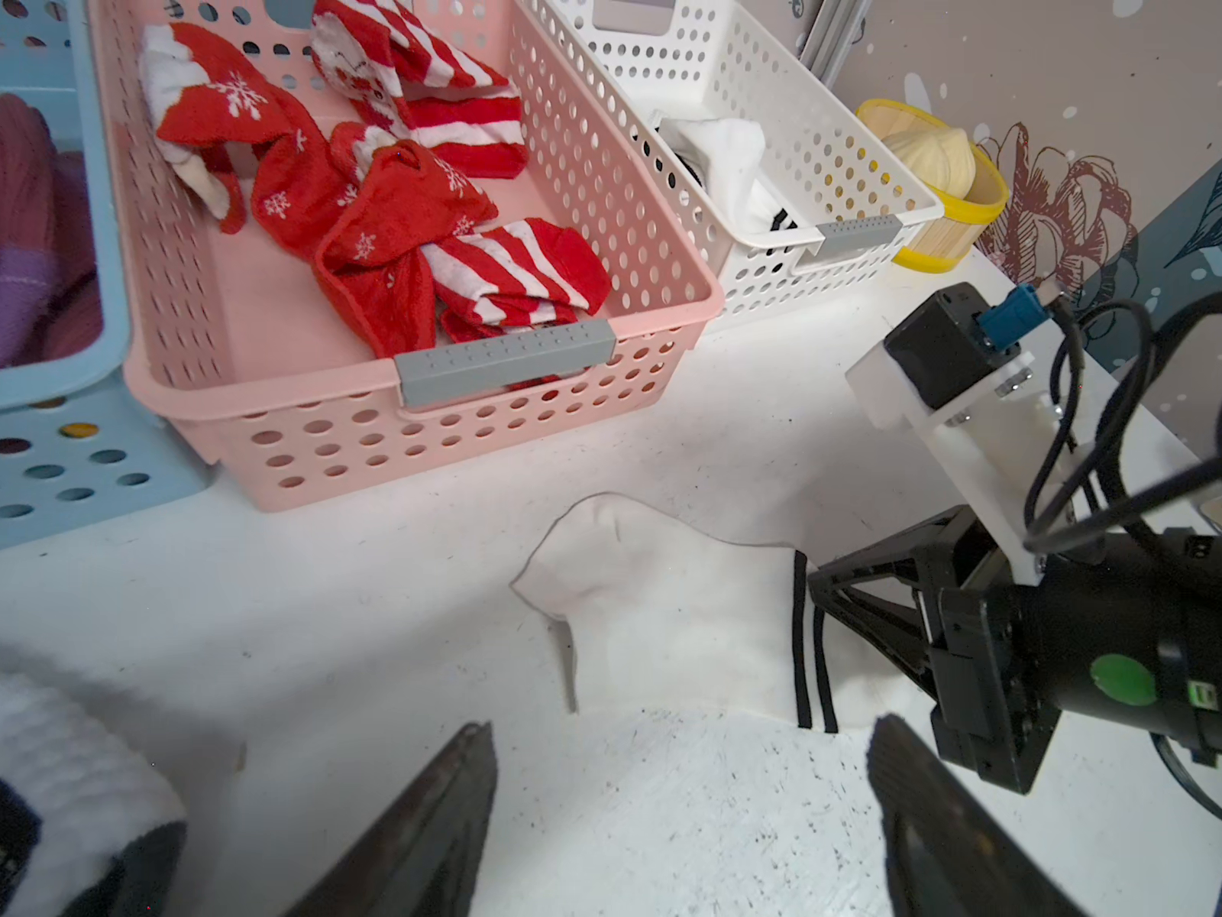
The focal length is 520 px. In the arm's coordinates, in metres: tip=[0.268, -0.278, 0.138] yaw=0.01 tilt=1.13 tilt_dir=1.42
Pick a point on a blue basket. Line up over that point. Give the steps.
Blue basket: at (65, 437)
Going straight down, the gripper lands at: (572, 798)
Gap right in the picture ≈ -0.170 m
Gap up in the picture ≈ 0.080 m
Picture right, in the arm's axes = (cos(yaw), sin(yaw)) = (cos(0.01), sin(0.01)) = (1.000, 0.010)
Picture up, in the arm's axes = (-sin(yaw), cos(yaw)) = (-0.010, 1.000)
Move = gap right × picture right + gap up × picture up = -0.170 × (1.000, 0.010) + 0.080 × (-0.010, 1.000) = (-0.171, 0.078) m
Target = tip + move = (0.268, -0.278) + (-0.171, 0.078) = (0.097, -0.200) m
Length of the move = √((-0.171)² + 0.078²) = 0.188 m
Already lined up (within 0.02 m)? 0.188 ≥ 0.02, so no
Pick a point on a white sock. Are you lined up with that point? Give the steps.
White sock: at (686, 613)
Going straight down, the gripper lands at: (572, 798)
Gap right in the picture ≈ 0.046 m
Gap up in the picture ≈ 0.071 m
Picture right, in the arm's axes = (cos(yaw), sin(yaw)) = (cos(0.01), sin(0.01)) = (1.000, 0.010)
Picture up, in the arm's axes = (-sin(yaw), cos(yaw)) = (-0.010, 1.000)
Move = gap right × picture right + gap up × picture up = 0.046 × (1.000, 0.010) + 0.071 × (-0.010, 1.000) = (0.045, 0.071) m
Target = tip + move = (0.268, -0.278) + (0.045, 0.071) = (0.313, -0.207) m
Length of the move = √(0.045² + 0.071²) = 0.084 m
Lined up (within 0.02 m)? 0.084 ≥ 0.02, so no
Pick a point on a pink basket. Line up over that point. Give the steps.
Pink basket: at (248, 364)
Going straight down, the gripper lands at: (572, 798)
Gap right in the picture ≈ -0.168 m
Gap up in the picture ≈ 0.156 m
Picture right, in the arm's axes = (cos(yaw), sin(yaw)) = (cos(0.01), sin(0.01)) = (1.000, 0.010)
Picture up, in the arm's axes = (-sin(yaw), cos(yaw)) = (-0.010, 1.000)
Move = gap right × picture right + gap up × picture up = -0.168 × (1.000, 0.010) + 0.156 × (-0.010, 1.000) = (-0.170, 0.154) m
Target = tip + move = (0.268, -0.278) + (-0.170, 0.154) = (0.098, -0.124) m
Length of the move = √((-0.170)² + 0.154²) = 0.229 m
Already lined up (within 0.02 m)? 0.229 ≥ 0.02, so no
